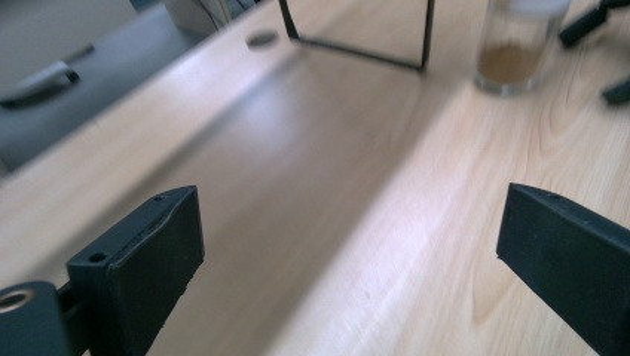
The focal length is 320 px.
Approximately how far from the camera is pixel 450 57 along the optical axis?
39.6 cm

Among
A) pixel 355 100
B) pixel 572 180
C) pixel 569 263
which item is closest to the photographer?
pixel 569 263

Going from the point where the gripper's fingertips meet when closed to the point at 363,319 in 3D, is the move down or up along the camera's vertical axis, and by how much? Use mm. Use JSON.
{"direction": "down", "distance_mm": 91}

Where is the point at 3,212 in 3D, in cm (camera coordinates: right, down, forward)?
(-34.5, 3.8, 35.5)

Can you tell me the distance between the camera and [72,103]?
1722mm

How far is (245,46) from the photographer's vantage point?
485 millimetres

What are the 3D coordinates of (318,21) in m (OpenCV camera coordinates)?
(0.005, -0.242, 0.495)

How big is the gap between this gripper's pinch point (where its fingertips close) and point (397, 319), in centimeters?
14.7

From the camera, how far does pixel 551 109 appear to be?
1.049 feet

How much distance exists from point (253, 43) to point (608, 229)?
49.4 cm

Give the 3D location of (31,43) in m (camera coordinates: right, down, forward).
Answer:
(-1.008, -0.480, 1.141)

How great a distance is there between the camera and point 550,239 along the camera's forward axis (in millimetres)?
80

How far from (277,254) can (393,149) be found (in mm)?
151

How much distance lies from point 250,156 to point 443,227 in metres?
0.20

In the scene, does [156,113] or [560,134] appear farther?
[156,113]

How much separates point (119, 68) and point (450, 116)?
80.87 inches

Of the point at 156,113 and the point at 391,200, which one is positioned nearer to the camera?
the point at 391,200

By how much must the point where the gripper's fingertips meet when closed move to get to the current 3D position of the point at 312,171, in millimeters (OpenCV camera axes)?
(-12, -14, 204)

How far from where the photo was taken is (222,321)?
0.24m

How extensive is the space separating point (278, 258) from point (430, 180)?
150mm

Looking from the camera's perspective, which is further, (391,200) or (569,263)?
(391,200)

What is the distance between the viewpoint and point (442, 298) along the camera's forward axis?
0.22 metres

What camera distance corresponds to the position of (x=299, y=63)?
17.21 inches

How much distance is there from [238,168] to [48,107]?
1987mm

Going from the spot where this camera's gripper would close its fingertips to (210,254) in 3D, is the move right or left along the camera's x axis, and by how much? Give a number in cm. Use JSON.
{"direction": "left", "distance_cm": 10.1}

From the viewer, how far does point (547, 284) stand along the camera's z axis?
0.08 metres

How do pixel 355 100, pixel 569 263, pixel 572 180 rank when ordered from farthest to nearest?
pixel 355 100 > pixel 572 180 > pixel 569 263
